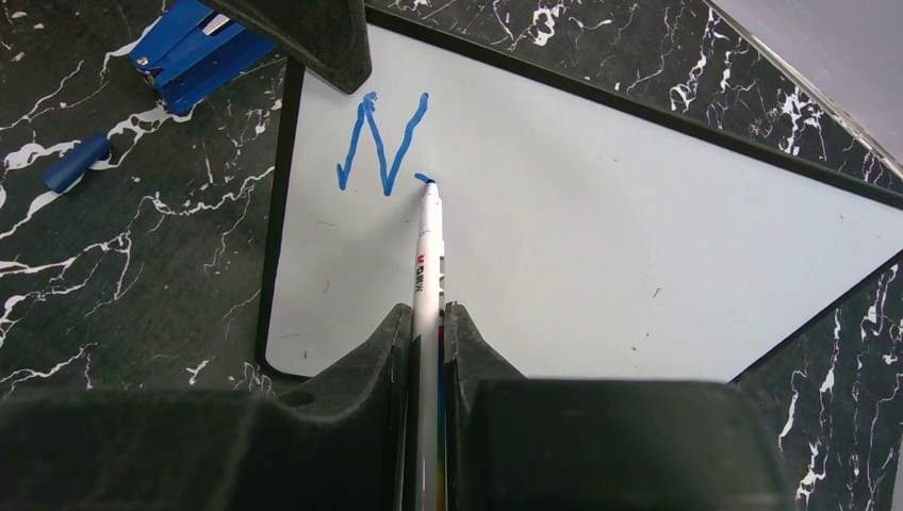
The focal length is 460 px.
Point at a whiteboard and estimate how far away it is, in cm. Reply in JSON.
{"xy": [647, 252], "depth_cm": 21.7}
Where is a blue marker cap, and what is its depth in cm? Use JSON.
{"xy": [88, 151], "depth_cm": 27.2}
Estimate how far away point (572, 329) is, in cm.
25.5
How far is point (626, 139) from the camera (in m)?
0.176
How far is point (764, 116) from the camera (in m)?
0.496
